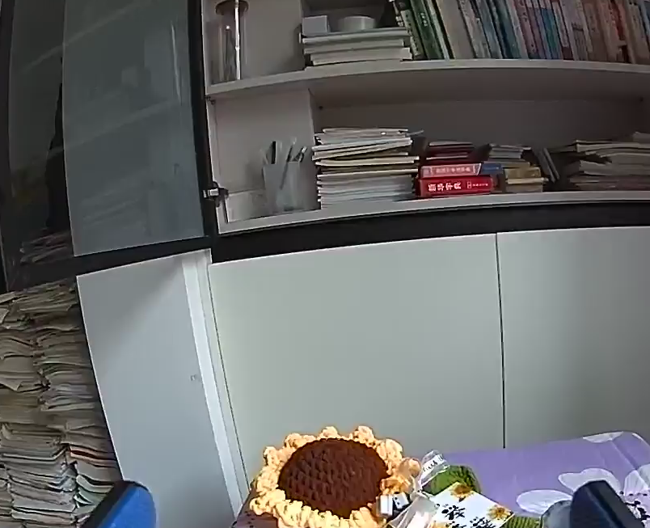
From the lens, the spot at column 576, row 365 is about 84 centimetres away.
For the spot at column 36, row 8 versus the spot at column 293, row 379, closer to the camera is the spot at column 36, row 8.
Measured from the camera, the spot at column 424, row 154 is 98 centimetres away.
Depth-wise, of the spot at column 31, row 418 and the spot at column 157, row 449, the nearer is the spot at column 157, row 449.
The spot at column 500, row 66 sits 84 centimetres from the camera.
